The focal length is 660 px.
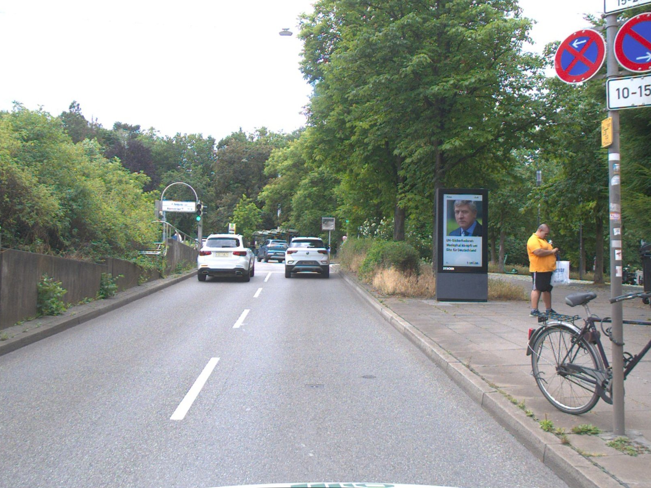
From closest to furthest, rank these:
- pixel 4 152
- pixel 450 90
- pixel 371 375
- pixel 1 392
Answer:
pixel 1 392 < pixel 371 375 < pixel 4 152 < pixel 450 90

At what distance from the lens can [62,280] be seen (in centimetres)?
1223

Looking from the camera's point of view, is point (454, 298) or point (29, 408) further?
point (454, 298)

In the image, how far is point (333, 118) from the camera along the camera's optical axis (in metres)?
23.4

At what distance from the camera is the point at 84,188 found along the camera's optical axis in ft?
45.1

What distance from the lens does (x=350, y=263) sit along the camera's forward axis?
28586 mm

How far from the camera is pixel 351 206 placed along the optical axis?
3136cm

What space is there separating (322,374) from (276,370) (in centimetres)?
59

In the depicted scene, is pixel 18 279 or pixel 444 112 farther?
pixel 444 112

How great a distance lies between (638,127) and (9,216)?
10536 mm

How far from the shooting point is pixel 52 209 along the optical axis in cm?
1173

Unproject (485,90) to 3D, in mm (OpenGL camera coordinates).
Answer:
(3964, 3636, -16391)

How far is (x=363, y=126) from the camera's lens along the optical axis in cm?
2077

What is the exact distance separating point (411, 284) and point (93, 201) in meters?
7.99

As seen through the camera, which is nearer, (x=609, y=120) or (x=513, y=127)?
(x=609, y=120)

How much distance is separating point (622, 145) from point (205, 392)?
706 centimetres

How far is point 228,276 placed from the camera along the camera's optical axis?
2263cm

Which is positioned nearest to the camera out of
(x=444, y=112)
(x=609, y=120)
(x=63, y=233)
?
(x=609, y=120)

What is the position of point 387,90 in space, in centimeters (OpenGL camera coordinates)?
(169, 400, -1794)

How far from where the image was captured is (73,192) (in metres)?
13.8

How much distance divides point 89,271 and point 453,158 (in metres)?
10.4

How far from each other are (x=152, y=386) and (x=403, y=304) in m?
8.42

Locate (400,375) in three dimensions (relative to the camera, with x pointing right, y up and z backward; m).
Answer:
(0.88, -1.47, -7.72)
